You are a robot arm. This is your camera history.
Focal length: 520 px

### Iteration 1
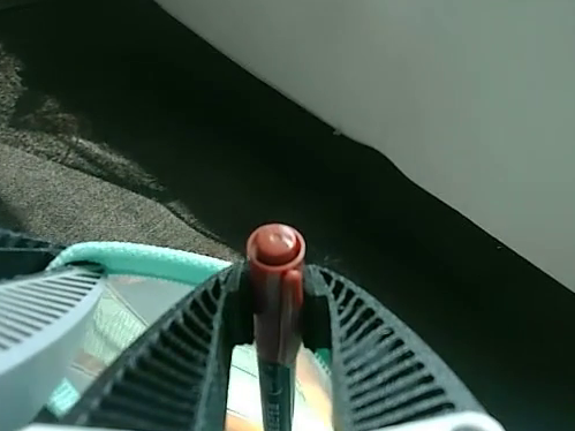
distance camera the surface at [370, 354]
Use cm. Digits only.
9.9
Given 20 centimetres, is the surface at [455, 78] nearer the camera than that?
no
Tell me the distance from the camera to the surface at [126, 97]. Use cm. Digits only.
57.3

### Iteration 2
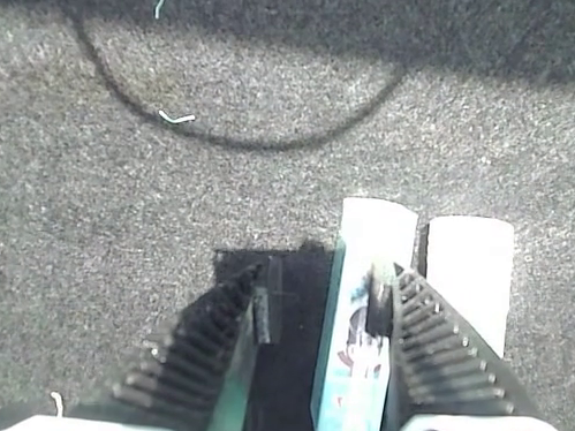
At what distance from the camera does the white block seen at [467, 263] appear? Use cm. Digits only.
12.8
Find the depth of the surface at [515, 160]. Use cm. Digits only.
12.8
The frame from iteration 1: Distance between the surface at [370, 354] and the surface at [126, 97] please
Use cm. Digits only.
53.4
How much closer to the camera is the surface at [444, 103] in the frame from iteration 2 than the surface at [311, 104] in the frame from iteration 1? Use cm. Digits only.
47.3
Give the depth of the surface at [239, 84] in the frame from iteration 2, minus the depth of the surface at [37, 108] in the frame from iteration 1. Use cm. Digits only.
-41.9
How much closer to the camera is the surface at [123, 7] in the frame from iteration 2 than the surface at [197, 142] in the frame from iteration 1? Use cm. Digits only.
41.8
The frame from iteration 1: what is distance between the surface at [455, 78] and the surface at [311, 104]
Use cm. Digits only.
19.0
